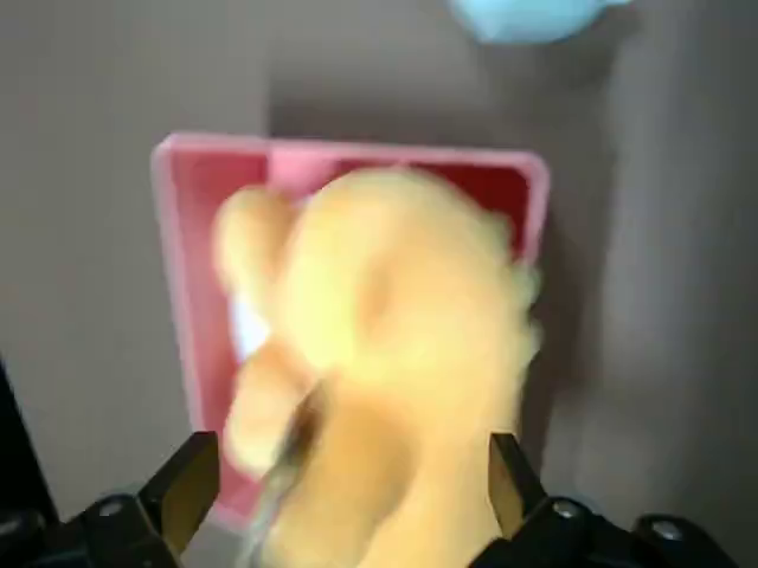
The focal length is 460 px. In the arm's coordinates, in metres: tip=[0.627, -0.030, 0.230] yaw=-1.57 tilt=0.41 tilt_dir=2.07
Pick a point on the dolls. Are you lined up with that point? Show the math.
Dolls: at (391, 308)
Spot straight below the gripper: (407, 368)
Offset right in the picture ≈ -0.011 m
Offset up in the picture ≈ 0.023 m
Picture right, in the arm's axes = (cos(yaw), sin(yaw)) = (cos(-1.57), sin(-1.57)) = (0.001, -1.000)
Picture up, in the arm's axes = (-sin(yaw), cos(yaw)) = (1.000, 0.001)
Move = offset right × picture right + offset up × picture up = -0.011 × (0.001, -1.000) + 0.023 × (1.000, 0.001) = (0.023, 0.011) m
New position = tip + move = (0.627, -0.030) + (0.023, 0.011) = (0.650, -0.019) m
Length of the move = √(0.023² + 0.011²) = 0.025 m
Lined up (within 0.02 m)? 0.025 ≥ 0.02, so no
